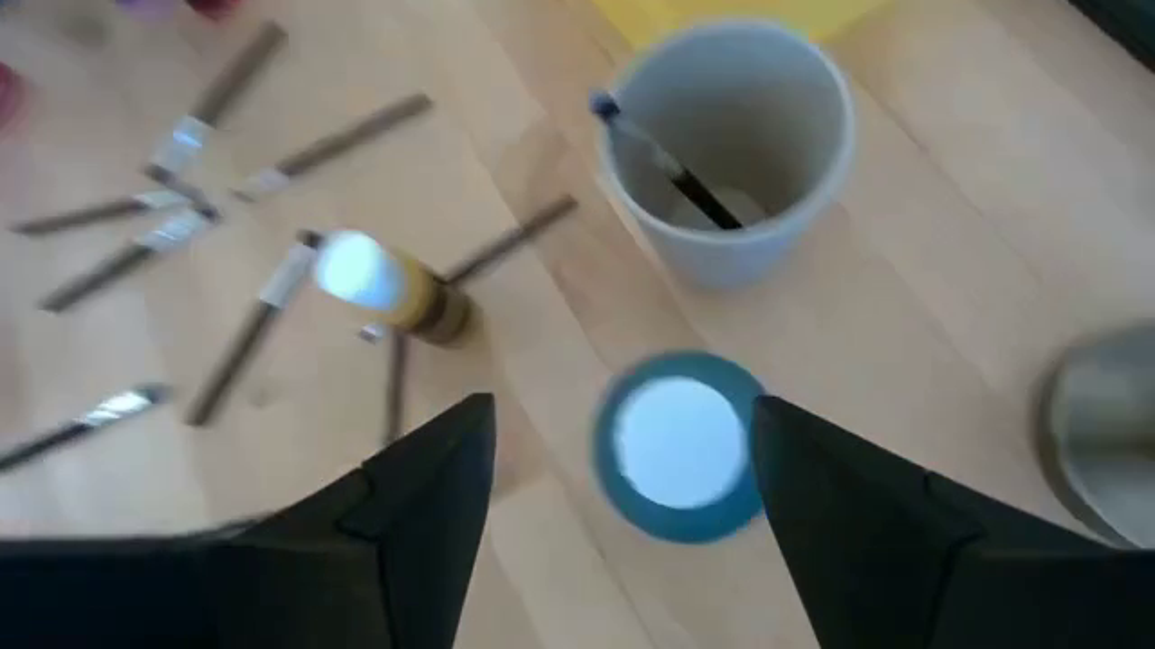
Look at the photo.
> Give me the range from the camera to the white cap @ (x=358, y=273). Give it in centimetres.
About 22.3 cm from the camera.
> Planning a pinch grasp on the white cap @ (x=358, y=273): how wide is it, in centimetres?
Looks like 3.5 cm.
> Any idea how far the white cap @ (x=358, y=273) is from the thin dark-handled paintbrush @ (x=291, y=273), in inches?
Roughly 6.0 in in a straight line.
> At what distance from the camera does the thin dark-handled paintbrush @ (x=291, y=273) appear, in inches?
13.7 in, roughly.
